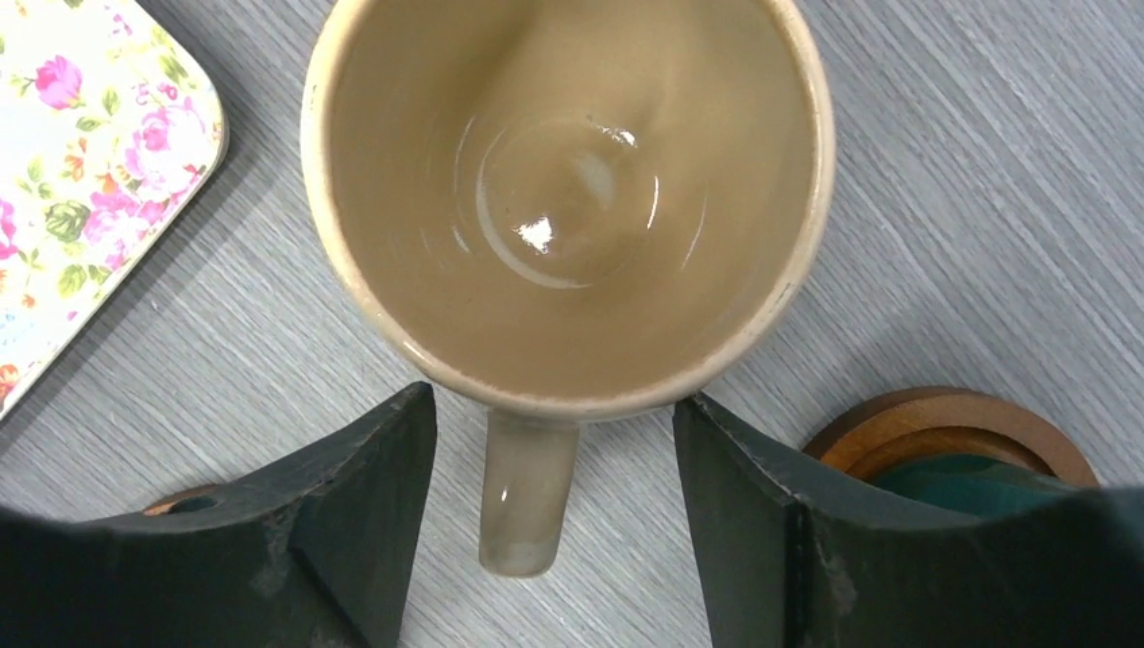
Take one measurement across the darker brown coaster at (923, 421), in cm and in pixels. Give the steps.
True span ≈ 7.5 cm
Opposite edges: (822, 431), (1068, 438)
Span in pixels = √((1068 - 822)² + (438 - 431)²) = 246 px
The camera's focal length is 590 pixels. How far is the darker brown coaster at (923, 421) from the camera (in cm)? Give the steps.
Distance from the camera = focal length · true span / span in pixels = 590 · 7.5 / 246 = 18.0 cm
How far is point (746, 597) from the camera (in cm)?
9.2
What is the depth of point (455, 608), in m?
0.20
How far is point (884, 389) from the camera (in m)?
0.19
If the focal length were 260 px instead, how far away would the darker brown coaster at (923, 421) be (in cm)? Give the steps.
Distance from the camera = focal length · true span / span in pixels = 260 · 7.5 / 246 = 7.9 cm
